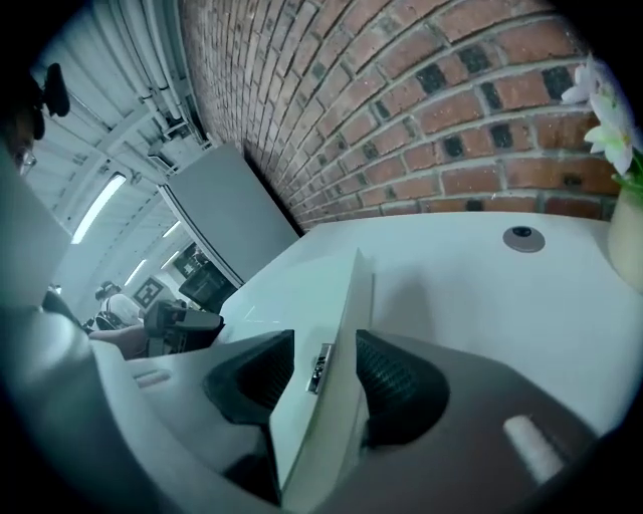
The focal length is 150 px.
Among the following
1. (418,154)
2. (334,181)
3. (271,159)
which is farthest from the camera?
(271,159)

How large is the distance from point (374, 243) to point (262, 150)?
811mm

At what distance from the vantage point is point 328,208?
0.640 meters

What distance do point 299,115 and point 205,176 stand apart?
29.41 inches

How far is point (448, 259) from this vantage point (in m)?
0.173

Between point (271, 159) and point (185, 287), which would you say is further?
point (185, 287)

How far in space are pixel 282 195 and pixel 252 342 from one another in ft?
3.344

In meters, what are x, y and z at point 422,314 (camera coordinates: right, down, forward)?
(0.112, 0.064, 0.144)

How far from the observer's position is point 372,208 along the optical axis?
440 mm

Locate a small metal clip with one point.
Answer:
(320, 367)

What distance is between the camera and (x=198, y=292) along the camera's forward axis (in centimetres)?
139.2

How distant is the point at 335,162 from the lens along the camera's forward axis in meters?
0.418

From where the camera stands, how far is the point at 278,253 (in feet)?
3.365

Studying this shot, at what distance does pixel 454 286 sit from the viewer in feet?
0.462

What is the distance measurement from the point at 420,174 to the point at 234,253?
3.246 ft

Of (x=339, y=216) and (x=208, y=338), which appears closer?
(x=208, y=338)

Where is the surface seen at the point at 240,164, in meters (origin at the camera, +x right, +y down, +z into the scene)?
(-0.519, -0.601, 0.829)

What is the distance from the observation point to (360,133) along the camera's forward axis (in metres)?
0.289
